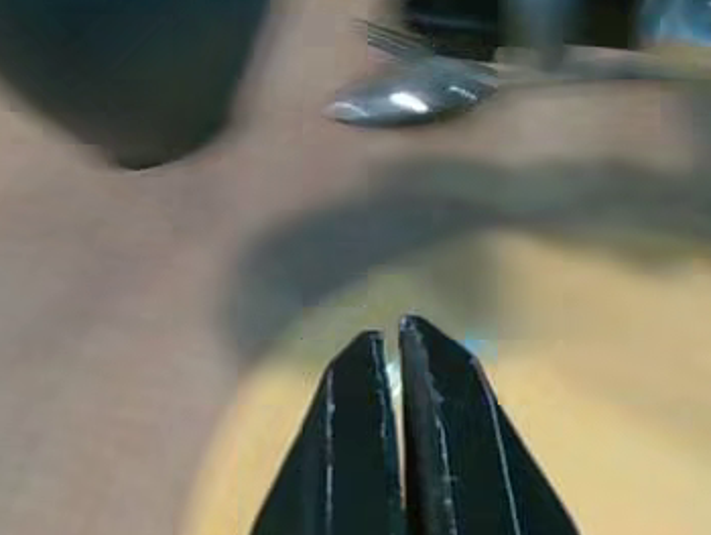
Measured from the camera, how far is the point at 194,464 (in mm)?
242

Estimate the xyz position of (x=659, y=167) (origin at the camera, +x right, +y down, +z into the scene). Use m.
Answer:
(0.118, -0.039, 0.327)

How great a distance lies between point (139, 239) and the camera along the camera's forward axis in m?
0.318

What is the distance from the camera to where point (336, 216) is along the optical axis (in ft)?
1.048

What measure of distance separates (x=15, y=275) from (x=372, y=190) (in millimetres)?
143

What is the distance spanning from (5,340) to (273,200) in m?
0.113

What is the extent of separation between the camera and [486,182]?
328 millimetres

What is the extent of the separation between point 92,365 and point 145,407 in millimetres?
29

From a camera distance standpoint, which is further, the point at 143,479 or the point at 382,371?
the point at 143,479

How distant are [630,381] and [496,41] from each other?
10.7 cm

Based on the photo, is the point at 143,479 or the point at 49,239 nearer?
the point at 143,479

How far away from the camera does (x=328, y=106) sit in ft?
1.208

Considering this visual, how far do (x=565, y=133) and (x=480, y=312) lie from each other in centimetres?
11.4

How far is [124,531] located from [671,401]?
0.160 m

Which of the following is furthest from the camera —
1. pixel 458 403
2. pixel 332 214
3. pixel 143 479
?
pixel 332 214

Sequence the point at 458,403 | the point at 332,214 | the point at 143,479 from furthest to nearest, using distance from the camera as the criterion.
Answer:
the point at 332,214, the point at 143,479, the point at 458,403

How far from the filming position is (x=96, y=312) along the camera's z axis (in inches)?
11.53

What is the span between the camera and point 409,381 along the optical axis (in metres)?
0.090

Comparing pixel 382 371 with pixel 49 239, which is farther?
pixel 49 239

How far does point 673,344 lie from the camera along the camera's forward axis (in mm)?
255

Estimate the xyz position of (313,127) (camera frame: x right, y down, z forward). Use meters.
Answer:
(-0.019, -0.062, 0.362)

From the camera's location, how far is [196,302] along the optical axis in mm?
291

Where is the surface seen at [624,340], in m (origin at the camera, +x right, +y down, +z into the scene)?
(0.082, 0.022, 0.258)
